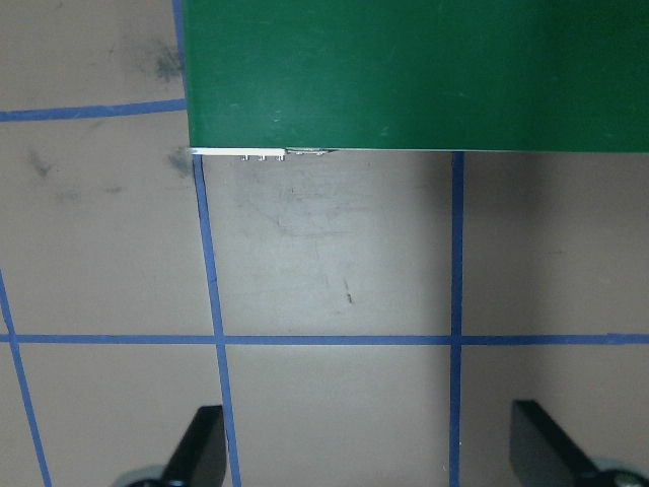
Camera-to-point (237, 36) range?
34.8 cm.

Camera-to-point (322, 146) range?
35.8 cm.

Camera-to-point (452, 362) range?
46.9 cm.

